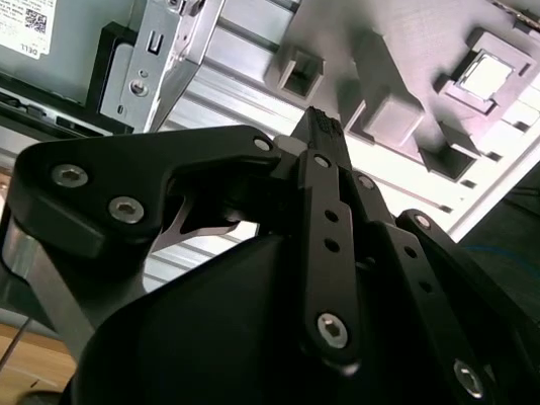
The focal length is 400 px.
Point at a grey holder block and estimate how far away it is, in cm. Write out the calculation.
Location: (458, 154)
Edge pixels: (434, 173), (465, 134)
Apparent span = √((465 - 434)² + (173 - 134)²) = 50 px
Physical span ≈ 4.7 cm
Distance = focal length × physical span / apparent span = 400 × 4.7 / 50 = 37.6 cm
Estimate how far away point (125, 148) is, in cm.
8.9
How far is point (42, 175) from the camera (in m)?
0.072
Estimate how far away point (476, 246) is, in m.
1.594
